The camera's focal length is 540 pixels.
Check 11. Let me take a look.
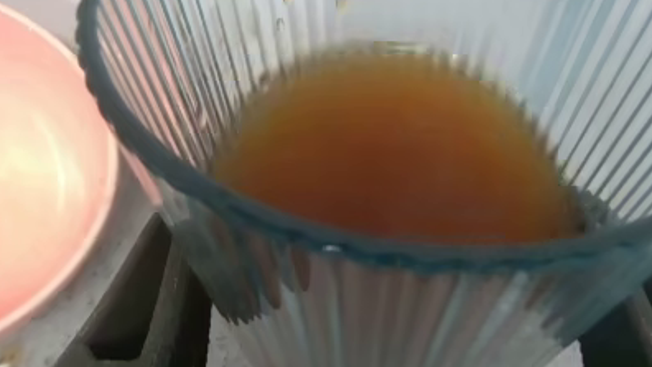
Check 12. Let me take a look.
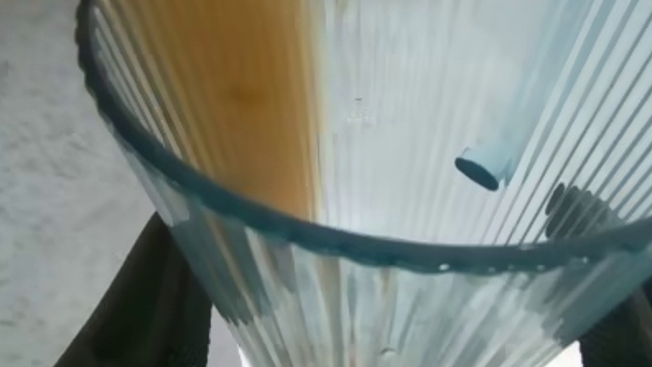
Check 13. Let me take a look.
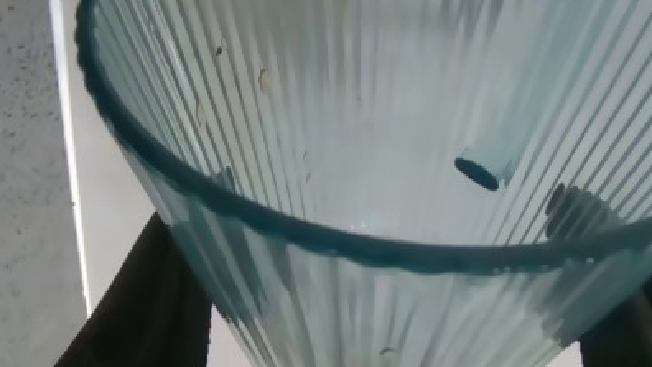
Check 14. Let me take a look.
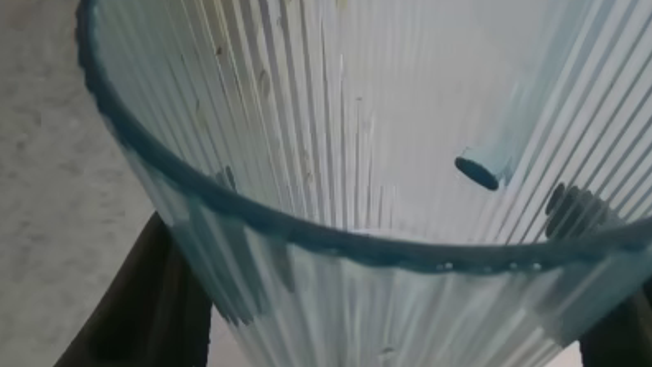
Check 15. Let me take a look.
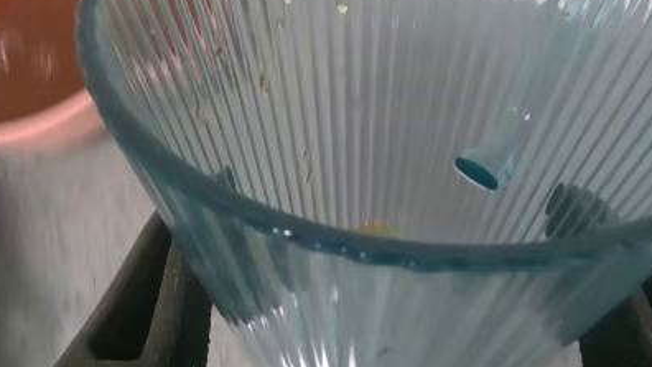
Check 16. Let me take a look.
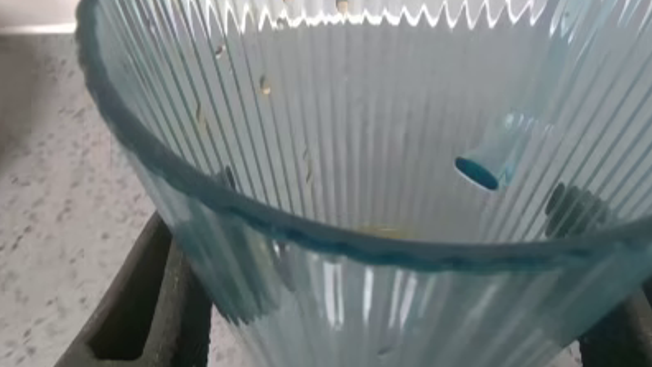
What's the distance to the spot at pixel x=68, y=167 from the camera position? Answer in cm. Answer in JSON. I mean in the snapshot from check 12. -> {"value_cm": 26.7}
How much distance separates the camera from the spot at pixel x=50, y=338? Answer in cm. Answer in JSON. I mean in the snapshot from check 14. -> {"value_cm": 27.3}
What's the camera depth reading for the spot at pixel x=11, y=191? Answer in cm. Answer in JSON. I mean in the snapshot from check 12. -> {"value_cm": 24.2}
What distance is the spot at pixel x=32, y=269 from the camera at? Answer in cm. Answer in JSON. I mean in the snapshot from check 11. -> {"value_cm": 23.1}
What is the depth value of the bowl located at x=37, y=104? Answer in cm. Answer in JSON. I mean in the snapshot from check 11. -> {"value_cm": 23.5}
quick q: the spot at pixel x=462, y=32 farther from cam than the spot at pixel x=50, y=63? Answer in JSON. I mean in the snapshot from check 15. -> {"value": false}
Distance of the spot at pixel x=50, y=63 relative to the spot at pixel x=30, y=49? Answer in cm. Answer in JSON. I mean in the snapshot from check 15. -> {"value_cm": 1.4}
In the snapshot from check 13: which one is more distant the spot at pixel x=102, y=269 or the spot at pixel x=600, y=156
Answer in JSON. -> {"value": "spot at pixel x=102, y=269"}
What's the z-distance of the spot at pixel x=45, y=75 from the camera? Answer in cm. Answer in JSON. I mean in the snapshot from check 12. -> {"value_cm": 23.4}
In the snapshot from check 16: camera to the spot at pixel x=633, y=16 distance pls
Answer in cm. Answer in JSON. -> {"value_cm": 10.0}
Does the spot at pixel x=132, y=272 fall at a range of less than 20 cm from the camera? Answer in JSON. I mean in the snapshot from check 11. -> {"value": true}
